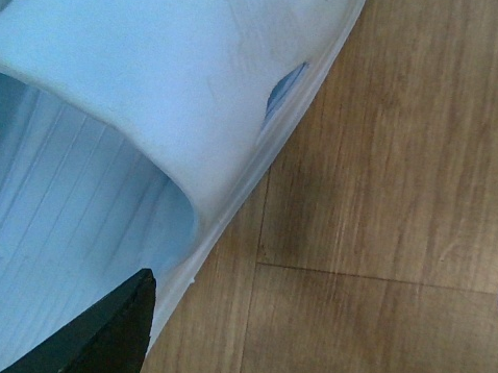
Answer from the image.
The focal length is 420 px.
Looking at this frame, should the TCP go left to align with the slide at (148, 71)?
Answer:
Yes
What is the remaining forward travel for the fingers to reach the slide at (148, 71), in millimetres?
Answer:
29
